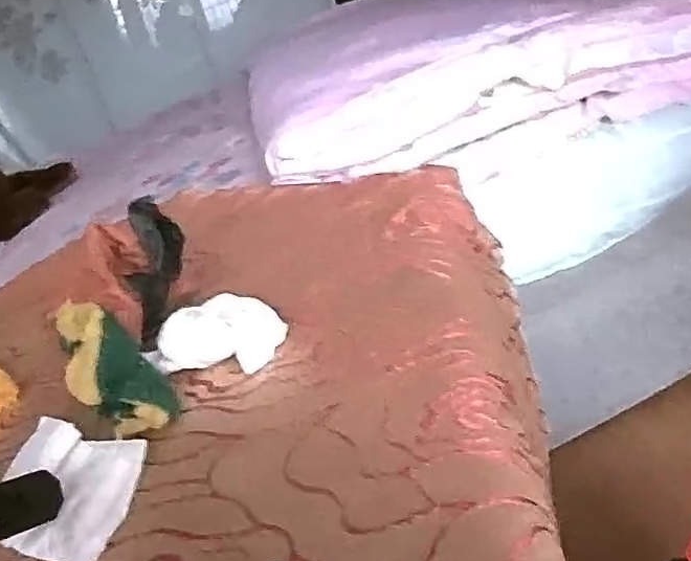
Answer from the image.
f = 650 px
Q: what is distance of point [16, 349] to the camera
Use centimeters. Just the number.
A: 42.3
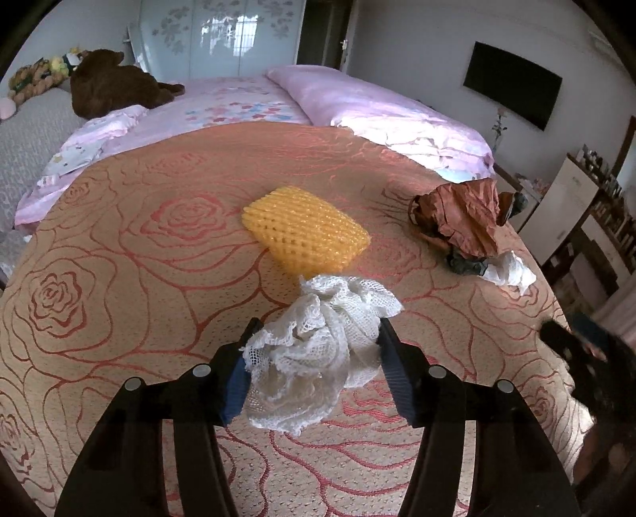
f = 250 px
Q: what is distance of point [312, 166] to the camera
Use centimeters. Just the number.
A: 25.7
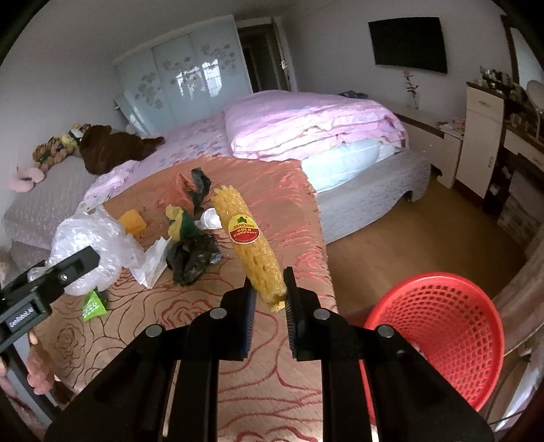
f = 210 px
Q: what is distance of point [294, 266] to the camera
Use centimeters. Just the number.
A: 20.9
